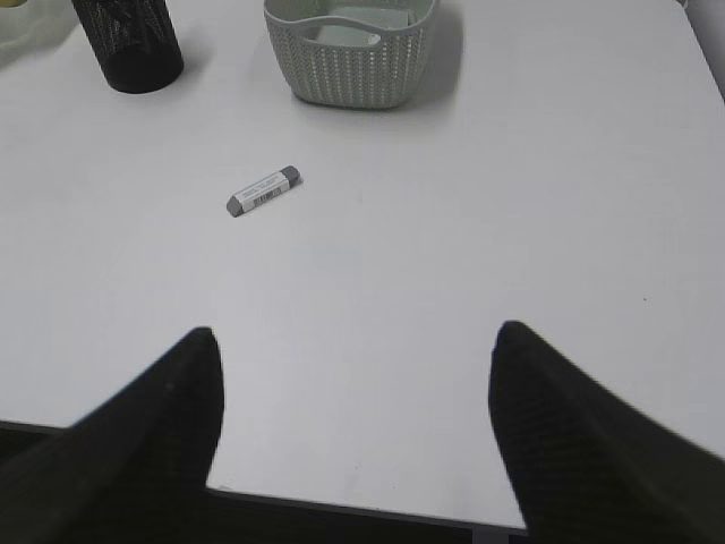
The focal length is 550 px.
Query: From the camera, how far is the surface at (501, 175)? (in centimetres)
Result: About 46.1 centimetres.
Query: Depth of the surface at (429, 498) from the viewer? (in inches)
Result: About 12.2 inches.
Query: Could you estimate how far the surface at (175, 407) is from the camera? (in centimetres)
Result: About 9.2 centimetres.
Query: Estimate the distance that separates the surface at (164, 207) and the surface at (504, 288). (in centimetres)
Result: About 27.2 centimetres.
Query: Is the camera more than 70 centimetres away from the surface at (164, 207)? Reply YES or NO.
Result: NO.
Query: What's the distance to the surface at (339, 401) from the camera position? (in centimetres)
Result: About 34.4 centimetres.
